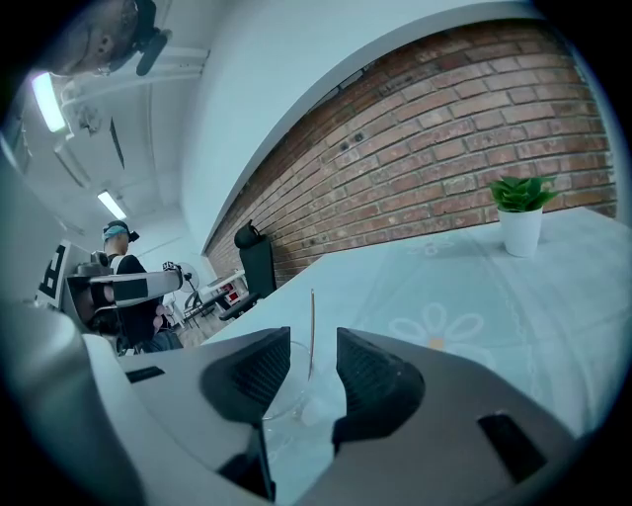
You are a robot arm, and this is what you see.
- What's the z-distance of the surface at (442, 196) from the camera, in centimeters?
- Looks like 39.7 cm.
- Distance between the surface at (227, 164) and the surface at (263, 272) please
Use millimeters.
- About 808 mm.
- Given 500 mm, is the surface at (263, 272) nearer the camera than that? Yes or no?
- no
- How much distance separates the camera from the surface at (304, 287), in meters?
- Estimated at 0.527 m.
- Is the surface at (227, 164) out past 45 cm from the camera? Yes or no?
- yes
